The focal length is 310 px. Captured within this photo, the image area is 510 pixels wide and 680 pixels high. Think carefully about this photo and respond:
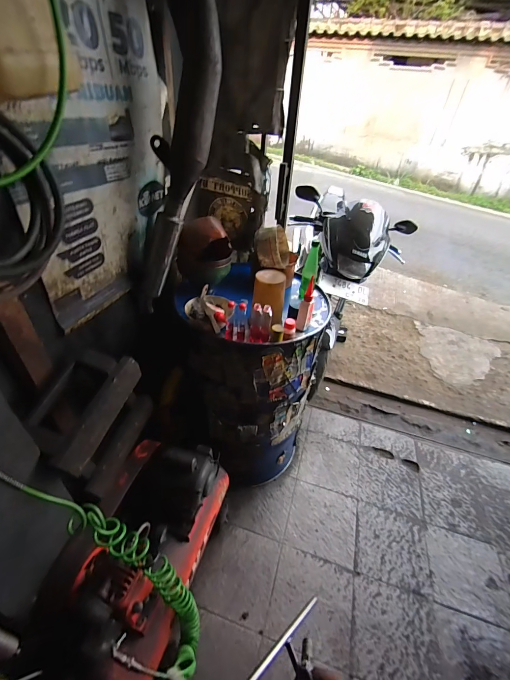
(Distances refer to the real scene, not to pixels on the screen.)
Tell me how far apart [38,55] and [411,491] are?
5.869 ft

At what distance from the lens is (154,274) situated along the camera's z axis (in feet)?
3.109

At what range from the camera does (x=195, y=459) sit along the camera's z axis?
979mm

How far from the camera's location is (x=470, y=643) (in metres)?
0.996

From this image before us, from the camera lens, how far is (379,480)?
4.790 ft

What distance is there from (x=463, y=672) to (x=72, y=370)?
1.455m

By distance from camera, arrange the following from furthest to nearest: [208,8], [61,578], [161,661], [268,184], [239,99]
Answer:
[268,184] → [239,99] → [161,661] → [61,578] → [208,8]

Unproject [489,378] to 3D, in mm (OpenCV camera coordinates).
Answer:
(1579, 257, 2071)

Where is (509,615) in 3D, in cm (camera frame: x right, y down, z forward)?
(87.0, 94.0, 104.9)

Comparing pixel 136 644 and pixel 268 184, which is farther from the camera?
pixel 268 184

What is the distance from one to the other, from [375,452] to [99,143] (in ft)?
5.473

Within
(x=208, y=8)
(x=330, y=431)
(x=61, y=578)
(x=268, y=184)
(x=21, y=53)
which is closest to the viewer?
(x=21, y=53)

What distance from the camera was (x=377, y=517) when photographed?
4.358ft

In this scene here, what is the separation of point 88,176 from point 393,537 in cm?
161.2

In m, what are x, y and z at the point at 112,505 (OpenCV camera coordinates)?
(-0.400, 0.465, 0.861)

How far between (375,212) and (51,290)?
54.06 inches

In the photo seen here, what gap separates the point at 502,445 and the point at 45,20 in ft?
7.454

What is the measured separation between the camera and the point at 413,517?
132.4 cm

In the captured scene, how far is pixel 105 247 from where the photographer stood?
2.657 feet

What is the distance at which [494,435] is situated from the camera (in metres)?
1.729

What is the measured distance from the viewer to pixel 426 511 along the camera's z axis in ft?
4.415

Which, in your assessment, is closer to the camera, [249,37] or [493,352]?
[249,37]

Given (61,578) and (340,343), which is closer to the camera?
(61,578)
